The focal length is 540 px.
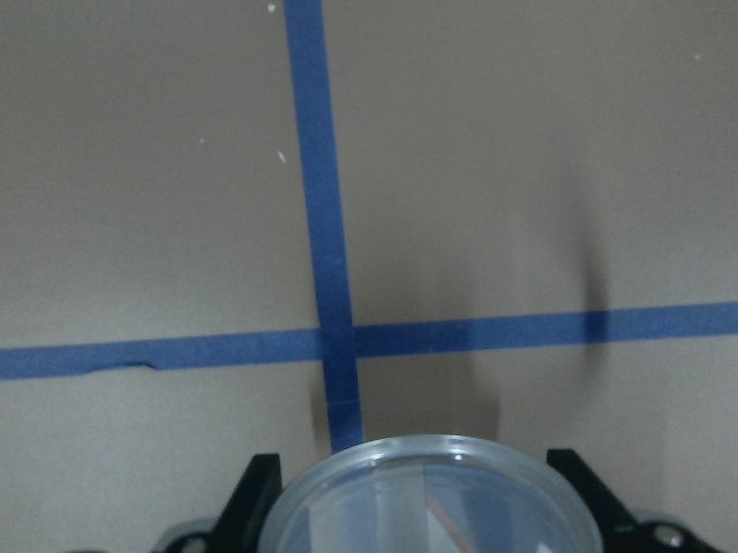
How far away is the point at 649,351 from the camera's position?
0.153m

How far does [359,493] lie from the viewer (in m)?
0.143

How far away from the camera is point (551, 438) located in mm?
158

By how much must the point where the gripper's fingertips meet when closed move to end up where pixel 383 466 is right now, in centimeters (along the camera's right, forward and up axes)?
(-0.9, -1.2, 0.6)

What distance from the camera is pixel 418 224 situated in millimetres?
147

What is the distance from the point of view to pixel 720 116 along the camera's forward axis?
14.1 centimetres

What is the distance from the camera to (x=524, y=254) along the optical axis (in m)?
0.148

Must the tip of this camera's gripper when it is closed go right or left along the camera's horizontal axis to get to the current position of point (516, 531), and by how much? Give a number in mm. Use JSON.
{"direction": "right", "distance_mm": 26}

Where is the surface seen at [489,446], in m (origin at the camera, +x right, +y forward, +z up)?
(0.034, 0.151, -0.048)

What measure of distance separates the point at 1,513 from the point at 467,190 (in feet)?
0.564

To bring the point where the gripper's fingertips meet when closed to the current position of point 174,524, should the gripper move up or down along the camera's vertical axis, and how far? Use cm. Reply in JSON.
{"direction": "down", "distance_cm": 1.8}

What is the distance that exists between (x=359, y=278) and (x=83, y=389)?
8.8 centimetres

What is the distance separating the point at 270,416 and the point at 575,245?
0.100m

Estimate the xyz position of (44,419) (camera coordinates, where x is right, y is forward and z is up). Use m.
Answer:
(-0.097, 0.159, -0.042)

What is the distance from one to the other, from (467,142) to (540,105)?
0.069 feet

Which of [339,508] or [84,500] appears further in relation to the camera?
[84,500]

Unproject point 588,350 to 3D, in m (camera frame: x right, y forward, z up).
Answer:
(0.062, 0.153, -0.021)

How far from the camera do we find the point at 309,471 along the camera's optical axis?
5.51 inches

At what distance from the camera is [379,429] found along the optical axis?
15.9 cm

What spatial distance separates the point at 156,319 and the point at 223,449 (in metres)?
0.044

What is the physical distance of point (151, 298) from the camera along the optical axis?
0.497 ft

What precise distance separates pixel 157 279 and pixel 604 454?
0.140m

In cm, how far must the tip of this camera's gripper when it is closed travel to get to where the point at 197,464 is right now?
6.4
